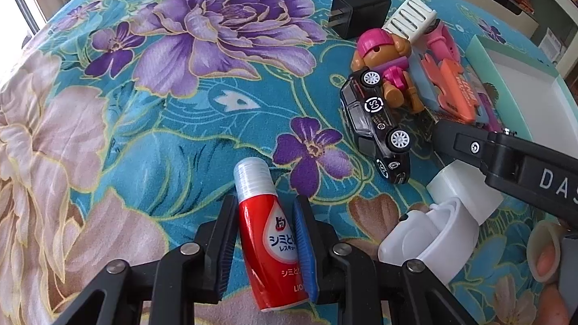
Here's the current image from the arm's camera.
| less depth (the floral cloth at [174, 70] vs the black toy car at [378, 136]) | The black toy car |
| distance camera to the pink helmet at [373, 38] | 6 in |
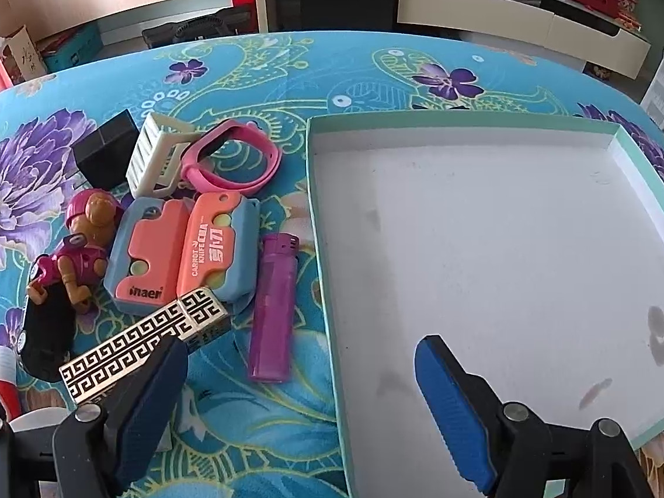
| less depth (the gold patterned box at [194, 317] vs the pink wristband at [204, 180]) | The gold patterned box |
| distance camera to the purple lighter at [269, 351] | 6 in |
